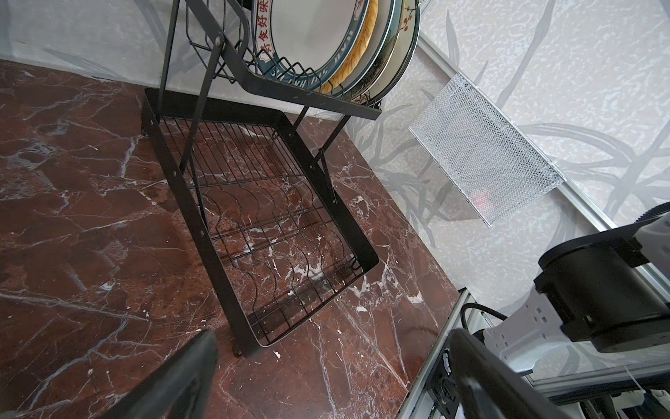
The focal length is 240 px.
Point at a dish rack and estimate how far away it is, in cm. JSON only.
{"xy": [282, 243], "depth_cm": 44.3}
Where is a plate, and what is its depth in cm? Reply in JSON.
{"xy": [331, 85], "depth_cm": 30.3}
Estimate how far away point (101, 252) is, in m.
0.280
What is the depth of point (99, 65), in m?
0.427
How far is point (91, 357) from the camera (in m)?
0.231
